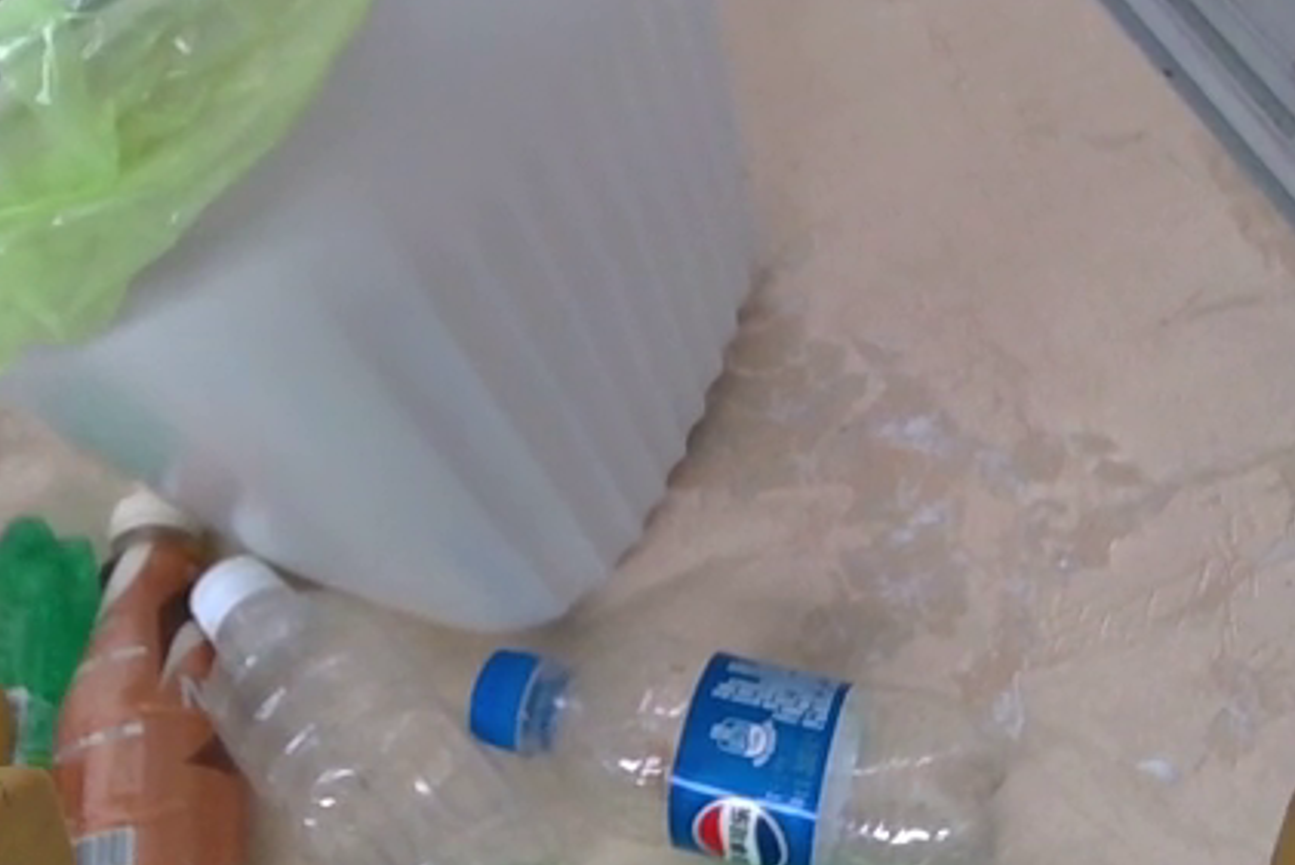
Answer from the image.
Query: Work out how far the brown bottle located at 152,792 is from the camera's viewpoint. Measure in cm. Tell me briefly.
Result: The distance between the lens and the brown bottle located at 152,792 is 36.9 cm.
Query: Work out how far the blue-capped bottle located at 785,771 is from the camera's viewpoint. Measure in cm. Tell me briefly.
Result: The distance between the lens and the blue-capped bottle located at 785,771 is 32.6 cm.
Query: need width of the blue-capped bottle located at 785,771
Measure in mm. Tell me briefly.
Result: The width across the blue-capped bottle located at 785,771 works out to 55 mm.
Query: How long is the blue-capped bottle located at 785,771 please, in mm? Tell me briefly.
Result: A ruler laid along the blue-capped bottle located at 785,771 would read about 153 mm.
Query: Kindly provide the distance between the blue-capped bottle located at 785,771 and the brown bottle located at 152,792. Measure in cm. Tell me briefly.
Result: Straight-line distance, the blue-capped bottle located at 785,771 to the brown bottle located at 152,792: 19.5 cm.
